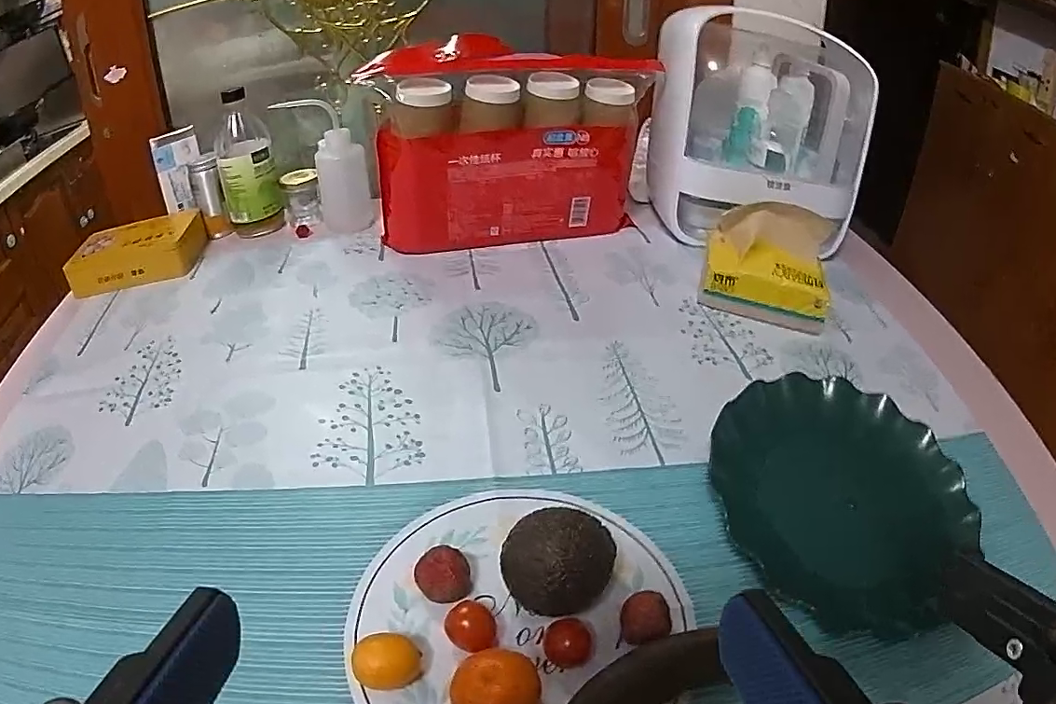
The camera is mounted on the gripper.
If the photo is trimmed a little at a time from the top, which of the avocado at [556, 550] or the dark banana at [675, 664] gets cut off first?
the avocado
Using the usual image convention with the origin at the top-left corner, which has a smaller row index: the avocado at [556, 550] or the dark banana at [675, 664]?
the avocado
